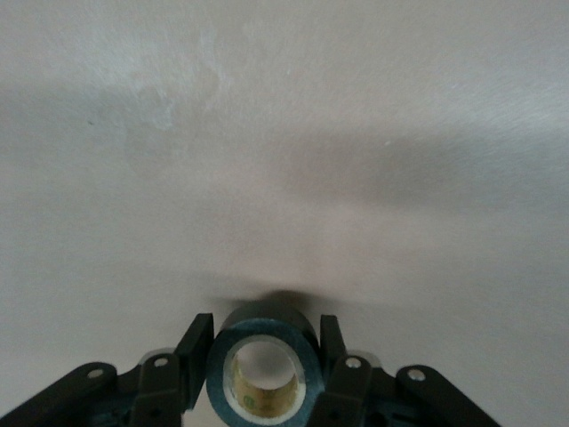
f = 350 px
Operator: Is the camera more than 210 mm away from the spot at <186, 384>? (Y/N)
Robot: N
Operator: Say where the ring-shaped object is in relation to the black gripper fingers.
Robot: Between the two fingers
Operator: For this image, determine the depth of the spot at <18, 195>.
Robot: around 169 mm
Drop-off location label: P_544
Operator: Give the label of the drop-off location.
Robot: The drop-off location is labelled P_544.
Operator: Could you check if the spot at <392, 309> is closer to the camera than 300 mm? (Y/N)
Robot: Y
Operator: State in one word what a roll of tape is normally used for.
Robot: Sticking
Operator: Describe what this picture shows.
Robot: Two black gripper fingers hold a dark blue-green roll of tape above a plain, pale, slightly shiny surface.
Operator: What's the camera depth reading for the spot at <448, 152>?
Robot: around 144 mm
